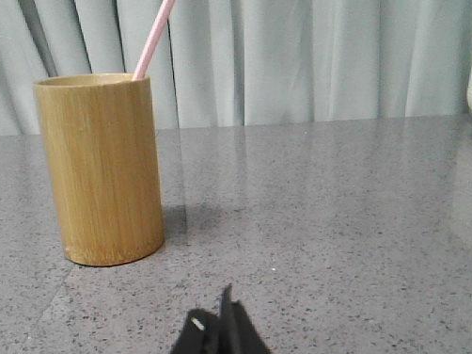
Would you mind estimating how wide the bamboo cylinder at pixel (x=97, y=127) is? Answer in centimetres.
7.6
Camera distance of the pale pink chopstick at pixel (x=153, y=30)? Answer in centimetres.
33.3
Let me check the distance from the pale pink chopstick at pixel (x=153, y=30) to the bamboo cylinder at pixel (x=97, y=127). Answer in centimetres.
8.6
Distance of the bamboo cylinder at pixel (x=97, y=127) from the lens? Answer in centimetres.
30.5
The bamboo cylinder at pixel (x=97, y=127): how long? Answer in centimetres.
14.9
